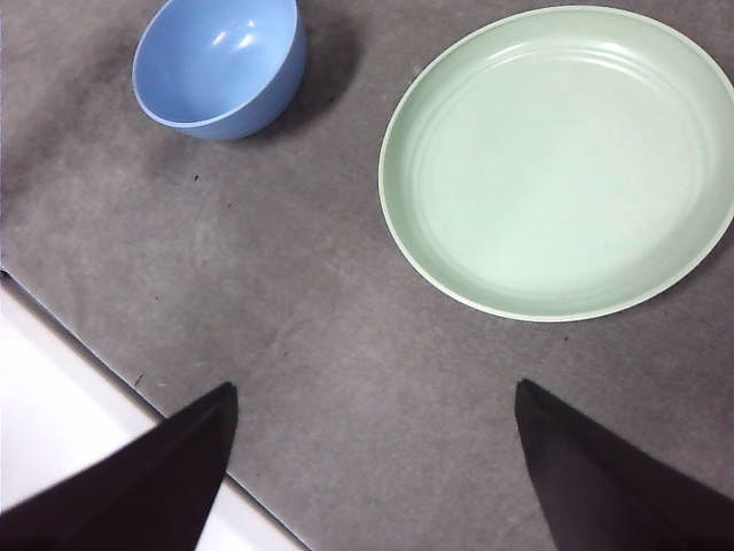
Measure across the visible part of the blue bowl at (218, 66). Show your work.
Actual size ≈ 12.8 cm
Opposite edges: (133, 69), (303, 69)
Apparent size = 303 - 133 = 170 px
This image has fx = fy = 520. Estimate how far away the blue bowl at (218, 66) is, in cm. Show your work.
Depth = focal length × actual size / apparent size = 520 × 12.8 / 170 = 39.2 cm
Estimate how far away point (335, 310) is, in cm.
33.7
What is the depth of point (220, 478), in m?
0.113
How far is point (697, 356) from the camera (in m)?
0.266
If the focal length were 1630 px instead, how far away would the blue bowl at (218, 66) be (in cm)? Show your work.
Depth = focal length × actual size / apparent size = 1630 × 12.8 / 170 = 122.7 cm
